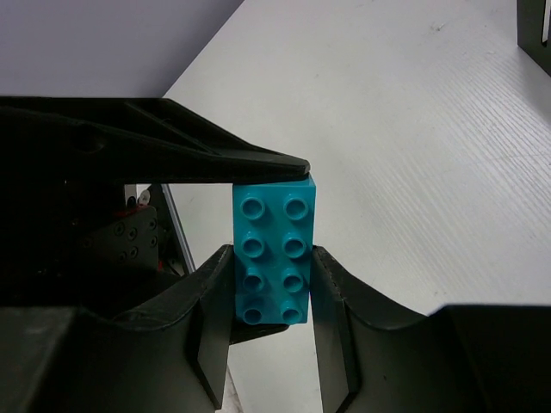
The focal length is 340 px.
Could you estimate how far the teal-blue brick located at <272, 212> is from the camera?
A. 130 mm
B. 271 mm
A
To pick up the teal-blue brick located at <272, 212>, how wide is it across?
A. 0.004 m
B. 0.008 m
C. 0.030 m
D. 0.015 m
C
